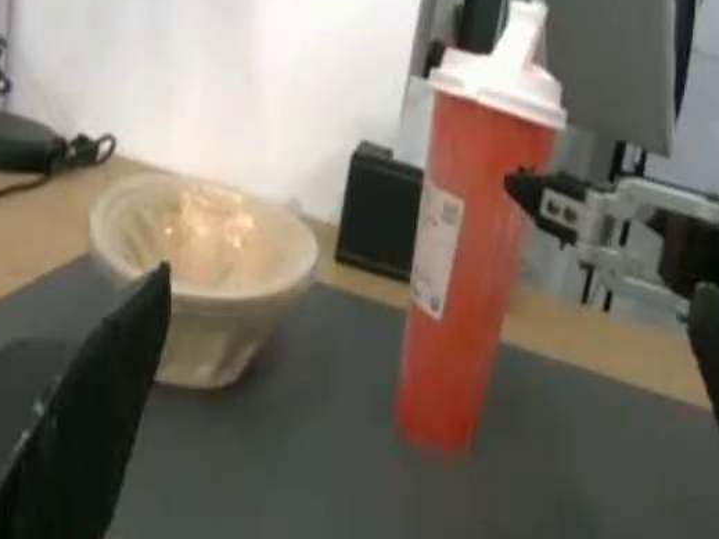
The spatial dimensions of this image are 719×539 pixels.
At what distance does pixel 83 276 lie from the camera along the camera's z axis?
1.722 ft

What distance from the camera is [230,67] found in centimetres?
86.9

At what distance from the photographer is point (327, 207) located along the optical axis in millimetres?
881

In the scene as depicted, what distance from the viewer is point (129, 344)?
114mm

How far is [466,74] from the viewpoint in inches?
15.19

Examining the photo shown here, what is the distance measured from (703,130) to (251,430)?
266.4 cm

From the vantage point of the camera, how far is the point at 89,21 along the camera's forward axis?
0.885m

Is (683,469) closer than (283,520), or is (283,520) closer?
(283,520)

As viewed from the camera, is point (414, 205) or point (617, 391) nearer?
point (617, 391)

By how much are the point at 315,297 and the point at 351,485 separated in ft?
0.838

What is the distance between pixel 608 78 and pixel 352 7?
3.997 ft

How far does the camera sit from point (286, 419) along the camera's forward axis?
423 mm

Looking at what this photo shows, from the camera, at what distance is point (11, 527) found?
0.080 m

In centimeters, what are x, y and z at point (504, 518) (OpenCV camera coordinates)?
(8.5, 10.9, 38.6)

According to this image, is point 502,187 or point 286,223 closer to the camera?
point 502,187

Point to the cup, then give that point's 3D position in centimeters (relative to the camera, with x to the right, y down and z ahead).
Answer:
[467, 265], at (6.5, -0.2, 40.4)

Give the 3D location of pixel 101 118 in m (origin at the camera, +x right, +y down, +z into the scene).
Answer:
(-0.342, -0.150, 0.901)

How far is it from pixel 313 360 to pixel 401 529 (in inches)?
6.65
